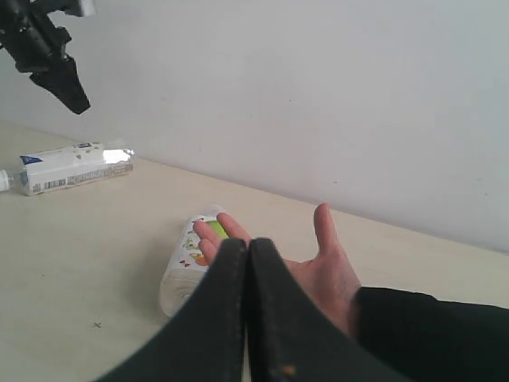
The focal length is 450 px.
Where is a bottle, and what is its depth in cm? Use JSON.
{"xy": [72, 166], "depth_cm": 69.5}
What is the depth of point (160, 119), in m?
0.804
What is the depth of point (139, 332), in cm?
44.6
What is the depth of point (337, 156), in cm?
69.7
